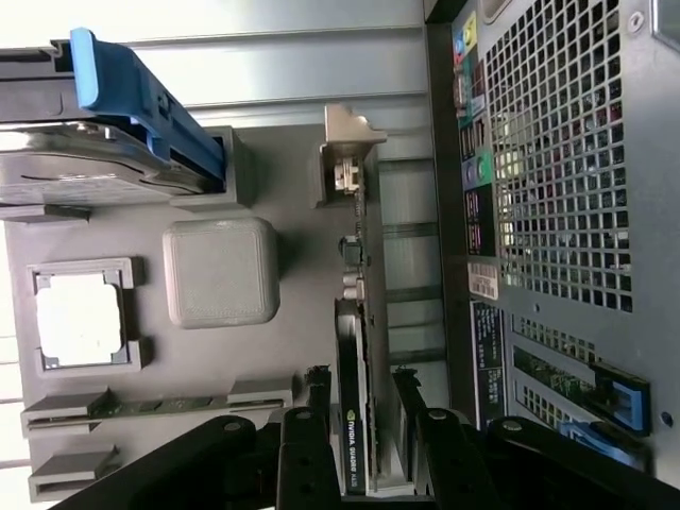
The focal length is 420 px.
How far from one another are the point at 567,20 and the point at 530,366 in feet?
0.486

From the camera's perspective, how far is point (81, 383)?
0.800ft

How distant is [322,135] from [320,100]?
23 mm

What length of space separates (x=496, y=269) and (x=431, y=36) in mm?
139

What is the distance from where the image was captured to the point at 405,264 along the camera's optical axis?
0.850ft

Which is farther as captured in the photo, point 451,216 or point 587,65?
point 451,216

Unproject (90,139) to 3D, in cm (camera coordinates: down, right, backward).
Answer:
(-3.1, -6.4, -10.7)

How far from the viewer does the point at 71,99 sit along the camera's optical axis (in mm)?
96

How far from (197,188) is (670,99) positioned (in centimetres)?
17.6

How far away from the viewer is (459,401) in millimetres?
250

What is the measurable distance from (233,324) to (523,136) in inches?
5.53

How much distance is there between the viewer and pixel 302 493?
7.3 centimetres

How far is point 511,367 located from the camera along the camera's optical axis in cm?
24.2

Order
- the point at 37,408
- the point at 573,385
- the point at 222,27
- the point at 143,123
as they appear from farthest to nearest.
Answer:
the point at 222,27
the point at 37,408
the point at 573,385
the point at 143,123

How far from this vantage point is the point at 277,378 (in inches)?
9.88

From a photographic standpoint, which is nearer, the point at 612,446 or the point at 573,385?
the point at 612,446

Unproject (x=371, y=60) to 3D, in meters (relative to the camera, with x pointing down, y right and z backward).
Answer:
(-0.121, 0.020, -0.252)

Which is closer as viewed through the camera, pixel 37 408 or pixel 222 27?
pixel 37 408

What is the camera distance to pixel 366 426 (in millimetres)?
181

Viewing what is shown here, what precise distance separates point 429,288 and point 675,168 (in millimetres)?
166

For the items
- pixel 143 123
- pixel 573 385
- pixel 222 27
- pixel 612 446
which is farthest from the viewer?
pixel 222 27

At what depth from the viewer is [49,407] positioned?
225 millimetres

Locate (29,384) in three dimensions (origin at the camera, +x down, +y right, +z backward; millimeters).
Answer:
(73, -183, -244)
